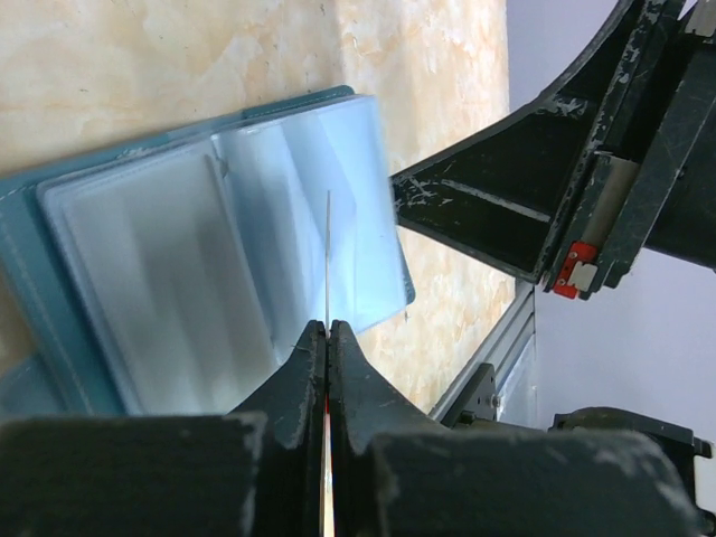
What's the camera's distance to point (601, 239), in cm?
roughly 16.4 centimetres
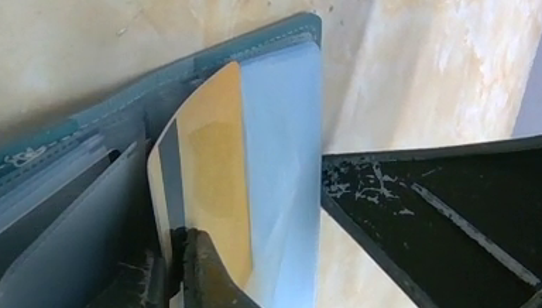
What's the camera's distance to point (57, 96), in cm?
roughly 11.6 centimetres
